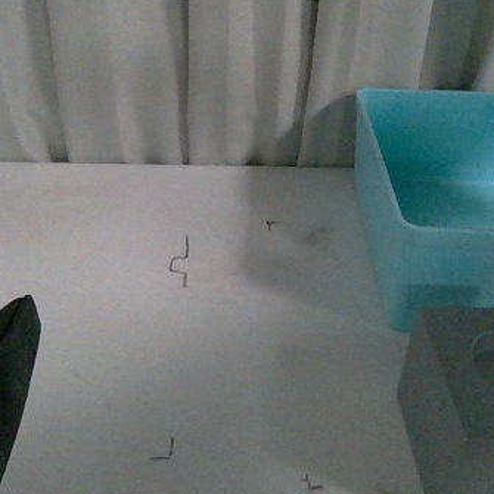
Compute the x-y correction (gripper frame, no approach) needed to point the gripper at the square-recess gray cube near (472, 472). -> 12.1 cm to the right, then 20.2 cm down
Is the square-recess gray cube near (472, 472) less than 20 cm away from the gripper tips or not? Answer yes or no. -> No
